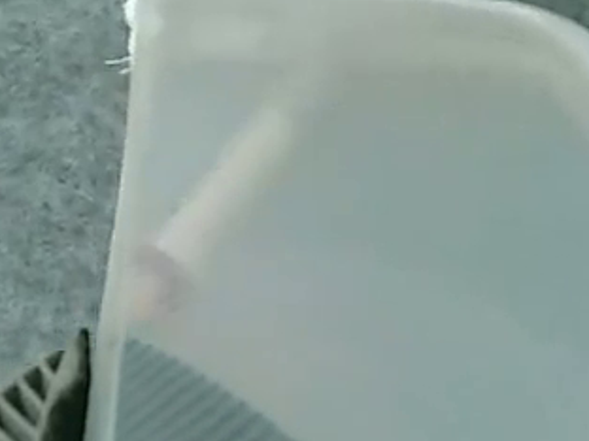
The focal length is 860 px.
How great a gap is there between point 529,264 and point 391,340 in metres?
0.035

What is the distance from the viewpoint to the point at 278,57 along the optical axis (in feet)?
0.639

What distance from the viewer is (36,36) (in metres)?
0.238

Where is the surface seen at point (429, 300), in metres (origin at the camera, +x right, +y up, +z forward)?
(0.028, -0.017, 0.185)

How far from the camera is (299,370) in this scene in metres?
0.178

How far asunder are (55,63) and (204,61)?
2.65 inches

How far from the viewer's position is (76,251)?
0.237 meters

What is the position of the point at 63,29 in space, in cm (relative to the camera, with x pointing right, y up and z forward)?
(-6.6, 5.5, 24.0)

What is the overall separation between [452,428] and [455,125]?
0.067 m

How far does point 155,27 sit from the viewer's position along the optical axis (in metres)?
0.219

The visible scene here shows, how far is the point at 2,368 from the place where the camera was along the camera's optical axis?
0.232m

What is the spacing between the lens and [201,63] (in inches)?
7.56

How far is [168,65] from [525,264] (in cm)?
9.0

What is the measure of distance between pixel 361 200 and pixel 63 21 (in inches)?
4.24

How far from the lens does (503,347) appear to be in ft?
0.611

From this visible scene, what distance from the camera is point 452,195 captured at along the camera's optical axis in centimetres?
19.5

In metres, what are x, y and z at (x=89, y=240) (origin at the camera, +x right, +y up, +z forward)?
(-0.058, -0.006, 0.238)

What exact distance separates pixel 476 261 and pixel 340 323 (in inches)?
1.29
